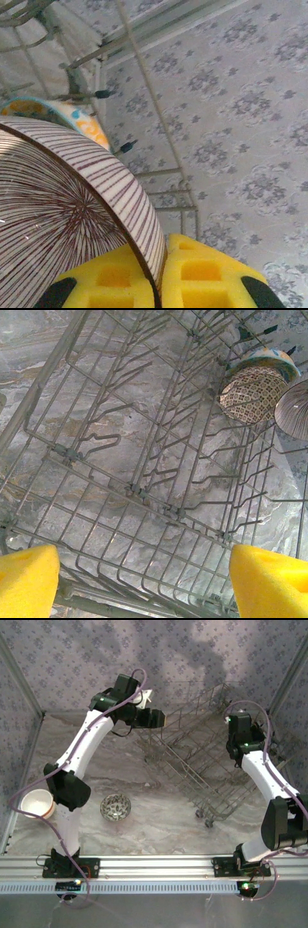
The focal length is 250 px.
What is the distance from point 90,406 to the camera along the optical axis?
37.2cm

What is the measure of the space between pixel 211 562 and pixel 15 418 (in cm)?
40.0

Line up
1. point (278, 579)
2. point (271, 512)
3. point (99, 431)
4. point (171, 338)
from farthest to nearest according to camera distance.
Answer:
1. point (271, 512)
2. point (171, 338)
3. point (99, 431)
4. point (278, 579)

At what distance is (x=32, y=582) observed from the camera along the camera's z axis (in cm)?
7.2

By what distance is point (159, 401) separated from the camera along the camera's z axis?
442 millimetres

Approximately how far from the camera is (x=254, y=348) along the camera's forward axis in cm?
51.3

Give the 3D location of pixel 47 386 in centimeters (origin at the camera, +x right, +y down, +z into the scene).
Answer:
(-14.9, -10.9, 34.2)

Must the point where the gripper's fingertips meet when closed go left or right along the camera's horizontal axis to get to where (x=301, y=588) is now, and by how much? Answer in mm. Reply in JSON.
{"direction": "right", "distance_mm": 45}

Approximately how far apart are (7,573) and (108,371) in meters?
0.377

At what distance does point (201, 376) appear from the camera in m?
0.508

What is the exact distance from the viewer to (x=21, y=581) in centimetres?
6.5

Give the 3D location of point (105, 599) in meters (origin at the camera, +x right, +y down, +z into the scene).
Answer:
(-0.037, 0.102, 0.187)

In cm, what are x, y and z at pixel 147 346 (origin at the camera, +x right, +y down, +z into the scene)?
(-1.1, -20.8, 44.3)

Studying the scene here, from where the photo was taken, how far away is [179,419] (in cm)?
45.6

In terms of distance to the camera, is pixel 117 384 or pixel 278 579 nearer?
pixel 278 579

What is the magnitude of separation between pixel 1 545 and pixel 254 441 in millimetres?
501

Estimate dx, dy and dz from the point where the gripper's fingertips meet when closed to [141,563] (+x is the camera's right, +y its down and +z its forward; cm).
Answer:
(-1.5, 11.4, 28.5)

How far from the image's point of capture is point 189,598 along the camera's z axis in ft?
1.341

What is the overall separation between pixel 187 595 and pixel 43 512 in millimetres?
268

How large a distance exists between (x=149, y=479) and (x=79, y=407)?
0.154m

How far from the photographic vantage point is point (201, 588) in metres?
0.430

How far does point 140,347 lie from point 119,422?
0.485 feet

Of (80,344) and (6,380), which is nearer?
(6,380)

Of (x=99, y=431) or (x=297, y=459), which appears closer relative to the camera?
(x=99, y=431)

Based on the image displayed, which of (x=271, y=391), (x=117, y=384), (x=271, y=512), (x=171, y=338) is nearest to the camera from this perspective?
(x=117, y=384)

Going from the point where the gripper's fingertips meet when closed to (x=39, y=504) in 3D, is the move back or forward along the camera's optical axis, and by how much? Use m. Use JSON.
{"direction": "forward", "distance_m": 0.222}

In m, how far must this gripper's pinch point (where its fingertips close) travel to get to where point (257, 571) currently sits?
0.039
